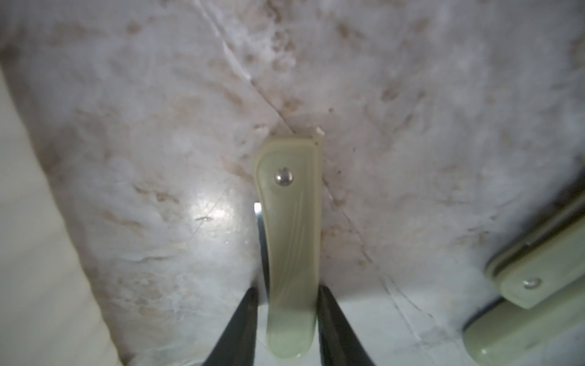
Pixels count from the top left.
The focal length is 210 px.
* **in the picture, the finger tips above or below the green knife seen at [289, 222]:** below
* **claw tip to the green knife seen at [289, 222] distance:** 4.6 cm
